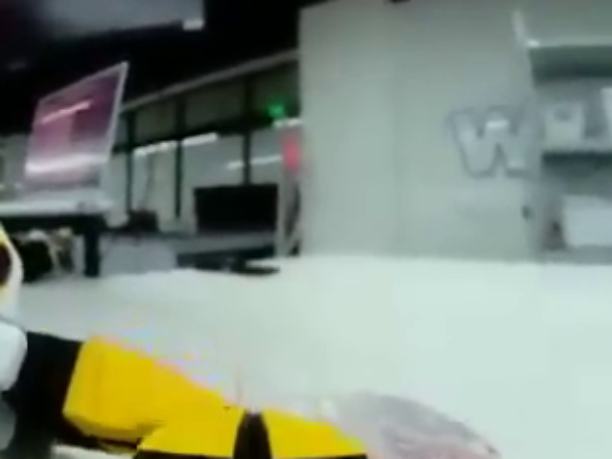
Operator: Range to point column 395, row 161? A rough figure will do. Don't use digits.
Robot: two hundred ninety-nine centimetres
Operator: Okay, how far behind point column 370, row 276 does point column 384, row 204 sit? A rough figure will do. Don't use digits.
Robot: two hundred twenty-four centimetres
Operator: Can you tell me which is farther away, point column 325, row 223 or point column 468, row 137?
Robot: point column 325, row 223
